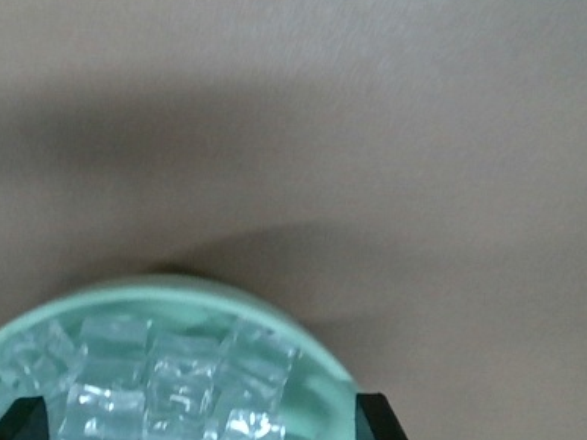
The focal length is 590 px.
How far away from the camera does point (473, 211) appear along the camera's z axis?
0.208m

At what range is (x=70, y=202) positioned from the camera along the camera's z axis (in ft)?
0.634

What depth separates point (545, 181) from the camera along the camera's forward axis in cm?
20.8

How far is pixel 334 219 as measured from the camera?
0.203 metres

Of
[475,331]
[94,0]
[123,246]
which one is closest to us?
[94,0]

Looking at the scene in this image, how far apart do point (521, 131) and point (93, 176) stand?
5.68 inches

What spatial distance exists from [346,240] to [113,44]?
0.102 meters

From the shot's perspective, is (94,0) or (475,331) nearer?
(94,0)

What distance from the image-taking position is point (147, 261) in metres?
0.201

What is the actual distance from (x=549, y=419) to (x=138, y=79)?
0.195 metres

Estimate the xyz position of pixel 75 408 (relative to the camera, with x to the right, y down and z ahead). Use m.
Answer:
(-0.068, 0.059, 0.180)

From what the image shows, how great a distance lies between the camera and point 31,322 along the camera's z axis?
14.5cm

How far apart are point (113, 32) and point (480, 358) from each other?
172mm

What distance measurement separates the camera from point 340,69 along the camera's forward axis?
0.192 m

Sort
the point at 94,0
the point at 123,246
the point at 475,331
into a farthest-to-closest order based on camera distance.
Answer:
the point at 475,331, the point at 123,246, the point at 94,0

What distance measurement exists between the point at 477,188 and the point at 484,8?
59 mm

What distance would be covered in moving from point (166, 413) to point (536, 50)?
170 millimetres

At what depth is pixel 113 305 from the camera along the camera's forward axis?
18.9 cm

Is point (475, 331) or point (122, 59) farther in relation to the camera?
point (475, 331)

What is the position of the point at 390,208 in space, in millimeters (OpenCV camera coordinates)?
(33, -4, 205)

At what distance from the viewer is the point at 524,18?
0.635ft

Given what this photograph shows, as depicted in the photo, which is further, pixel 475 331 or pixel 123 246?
pixel 475 331

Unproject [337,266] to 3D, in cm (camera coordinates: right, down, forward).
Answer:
(1.5, 1.6, 20.8)
